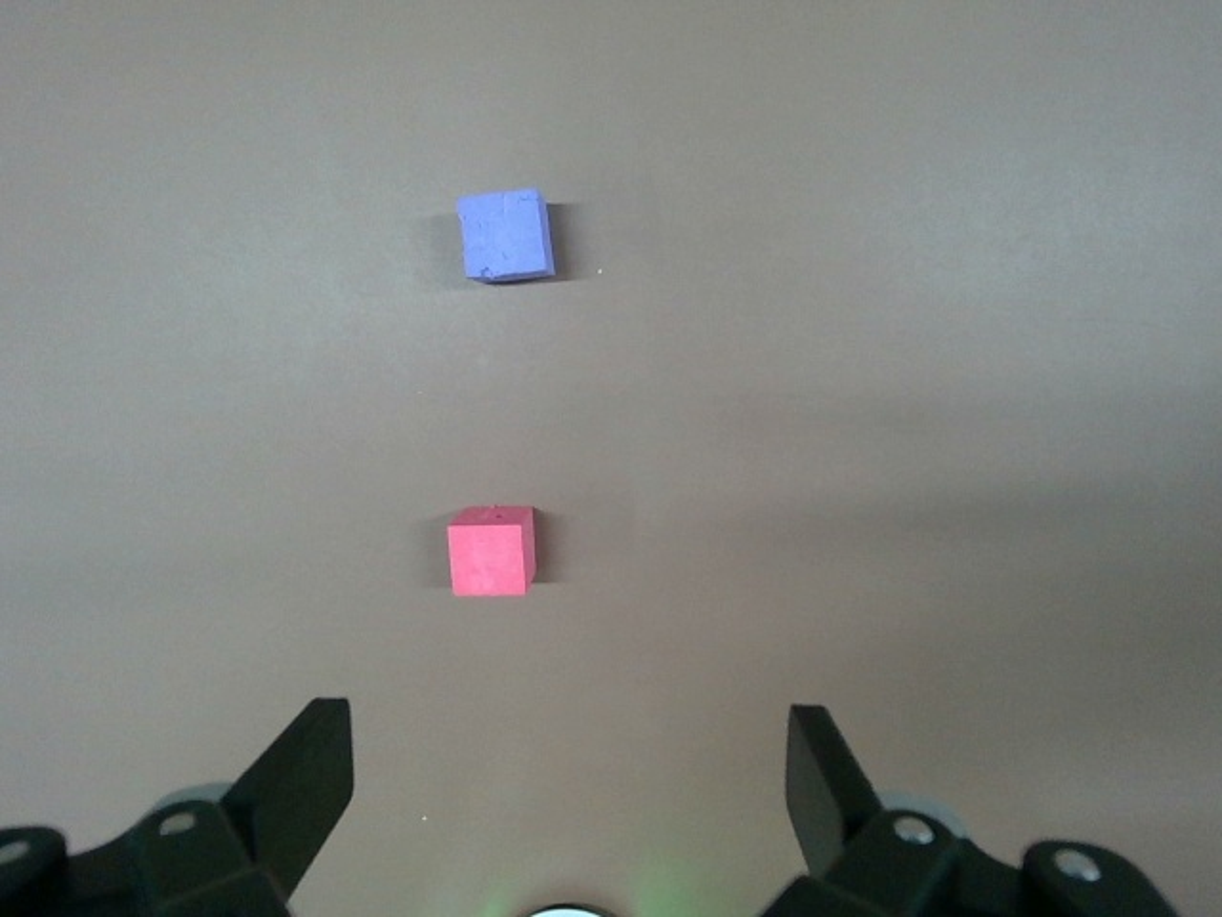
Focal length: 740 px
Prompt: Do you know how wide the purple-blue cube at pixel (506, 234) is? Tell me briefly.
Response: Around 6.3 cm, I'd say.

Prompt: How far is the red-pink cube at pixel (489, 535) from me, looking through this camera? Tell me briefly.
Response: 58.9 cm from the camera.

Prompt: Checking: how far is the red-pink cube at pixel (489, 535) from the purple-blue cube at pixel (506, 234)? Tell me briefly.
Response: About 23.1 cm, straight-line.

